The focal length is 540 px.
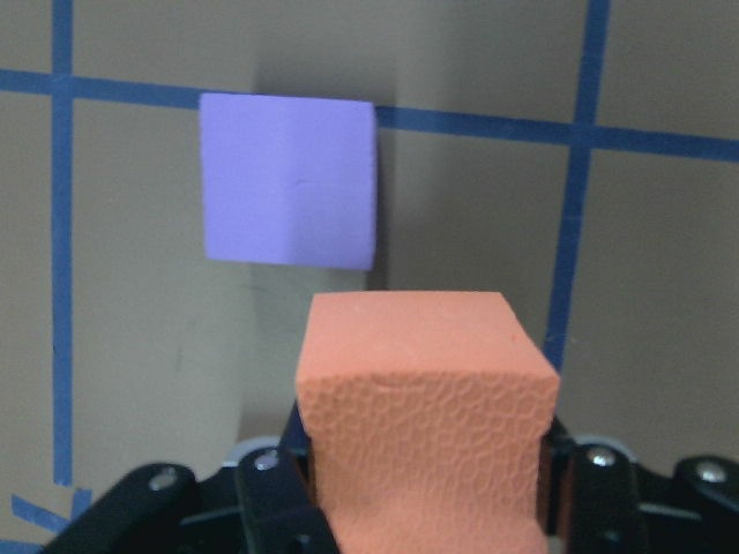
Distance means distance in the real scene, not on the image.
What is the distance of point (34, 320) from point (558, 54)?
26.6 cm

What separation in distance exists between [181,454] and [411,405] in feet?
0.60

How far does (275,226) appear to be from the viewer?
203mm

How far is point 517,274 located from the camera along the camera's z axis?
0.803ft

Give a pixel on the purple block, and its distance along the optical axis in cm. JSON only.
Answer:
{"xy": [289, 179], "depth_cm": 19.9}

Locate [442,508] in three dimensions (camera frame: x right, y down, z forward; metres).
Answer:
(0.015, 0.054, 0.126)

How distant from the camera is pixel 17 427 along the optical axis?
0.26m

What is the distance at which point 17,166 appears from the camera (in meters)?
0.24

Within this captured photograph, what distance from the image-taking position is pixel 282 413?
257mm

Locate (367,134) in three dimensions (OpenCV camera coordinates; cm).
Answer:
(-0.4, -5.1, 19.6)

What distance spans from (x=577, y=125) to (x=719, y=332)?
0.12 metres

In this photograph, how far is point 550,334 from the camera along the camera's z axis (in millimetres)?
248

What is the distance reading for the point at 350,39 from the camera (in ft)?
0.76

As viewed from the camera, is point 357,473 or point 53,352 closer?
point 357,473

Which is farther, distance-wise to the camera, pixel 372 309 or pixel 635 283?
pixel 635 283

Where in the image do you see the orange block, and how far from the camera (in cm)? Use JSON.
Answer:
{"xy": [420, 392], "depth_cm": 11.9}

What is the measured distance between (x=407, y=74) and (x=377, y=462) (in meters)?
0.17

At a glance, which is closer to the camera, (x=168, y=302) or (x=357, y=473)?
(x=357, y=473)

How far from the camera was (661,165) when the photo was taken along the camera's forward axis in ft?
0.77
